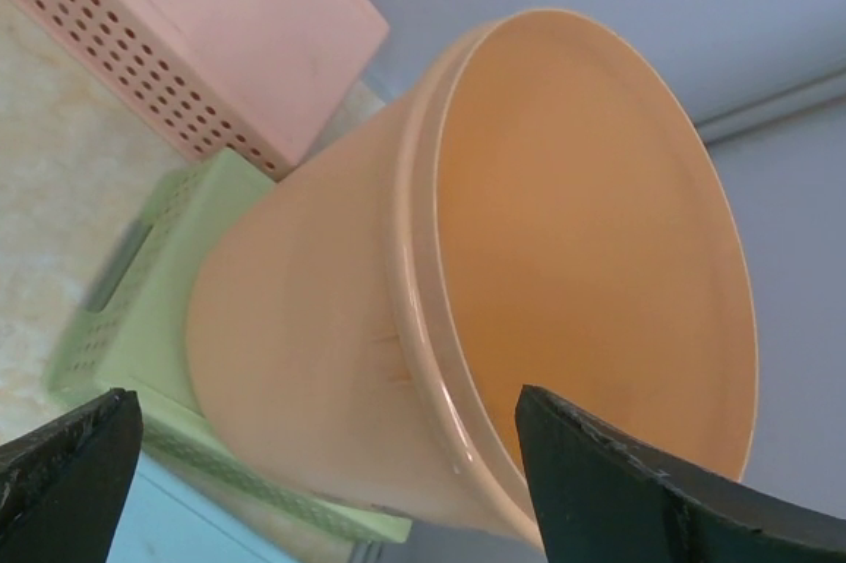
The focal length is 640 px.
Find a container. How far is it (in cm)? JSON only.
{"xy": [492, 250], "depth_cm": 41.9}
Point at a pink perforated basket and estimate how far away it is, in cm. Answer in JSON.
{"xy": [229, 37], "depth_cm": 46.4}
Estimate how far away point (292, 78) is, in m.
0.492
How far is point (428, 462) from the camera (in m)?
0.226
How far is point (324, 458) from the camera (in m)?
0.291
